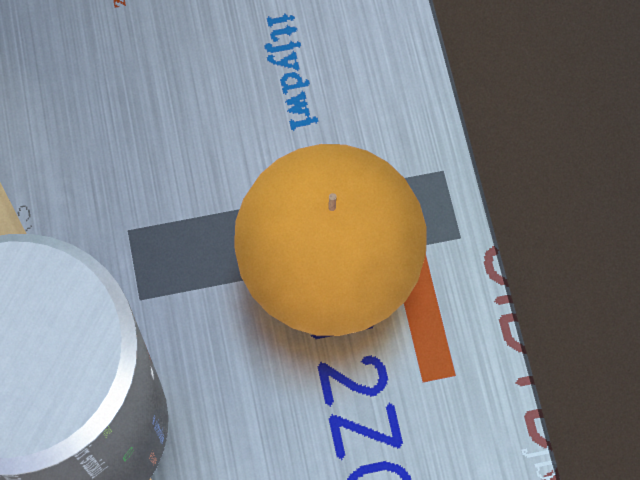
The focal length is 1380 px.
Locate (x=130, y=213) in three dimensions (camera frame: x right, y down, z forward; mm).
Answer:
(-74, -10, 539)

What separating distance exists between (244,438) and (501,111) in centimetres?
65.4

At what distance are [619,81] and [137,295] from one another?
0.384m

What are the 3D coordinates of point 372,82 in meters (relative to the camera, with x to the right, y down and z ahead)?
(0.021, -0.064, 0.559)

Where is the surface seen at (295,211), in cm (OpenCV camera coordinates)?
(-0.8, -1.0, 47.2)

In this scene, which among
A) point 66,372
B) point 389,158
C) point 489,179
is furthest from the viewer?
point 489,179

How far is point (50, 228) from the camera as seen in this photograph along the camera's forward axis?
1.759 ft

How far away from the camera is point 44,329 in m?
0.408

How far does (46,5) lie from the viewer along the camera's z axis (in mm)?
570

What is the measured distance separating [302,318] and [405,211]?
0.052m

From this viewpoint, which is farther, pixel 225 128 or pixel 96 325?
pixel 225 128

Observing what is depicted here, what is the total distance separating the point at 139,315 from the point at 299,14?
143 mm

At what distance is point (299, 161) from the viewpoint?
484 millimetres

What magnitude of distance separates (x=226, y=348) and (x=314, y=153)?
8.5 centimetres

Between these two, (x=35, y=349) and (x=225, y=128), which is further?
(x=225, y=128)

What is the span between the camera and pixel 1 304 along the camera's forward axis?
1.346 ft

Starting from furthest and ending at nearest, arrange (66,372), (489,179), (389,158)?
1. (489,179)
2. (389,158)
3. (66,372)

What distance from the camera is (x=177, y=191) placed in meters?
0.542

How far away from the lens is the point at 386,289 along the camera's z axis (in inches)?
18.83

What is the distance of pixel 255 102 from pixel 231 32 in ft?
0.109

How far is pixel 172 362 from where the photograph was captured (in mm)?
518

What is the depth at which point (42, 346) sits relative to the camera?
0.406 metres
